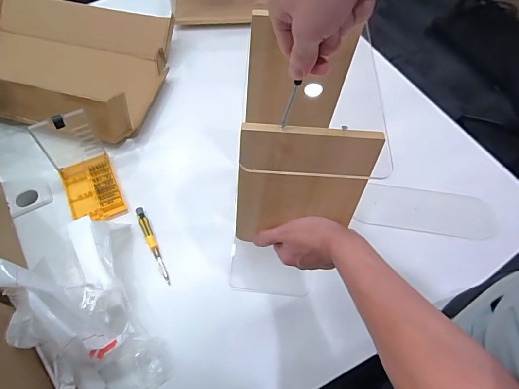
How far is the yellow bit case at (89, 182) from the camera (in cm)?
78.0
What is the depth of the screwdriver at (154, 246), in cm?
72.6
